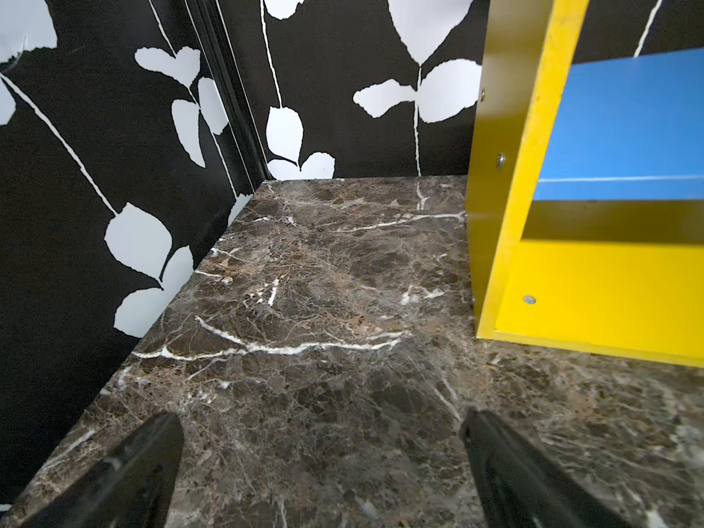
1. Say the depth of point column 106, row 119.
Estimated at 11.5 inches.
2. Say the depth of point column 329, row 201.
Estimated at 18.0 inches.
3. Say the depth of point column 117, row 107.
Estimated at 11.9 inches.
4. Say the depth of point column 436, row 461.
Estimated at 8.2 inches.
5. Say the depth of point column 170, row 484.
Estimated at 3.4 inches.
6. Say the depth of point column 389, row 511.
Estimated at 7.6 inches.
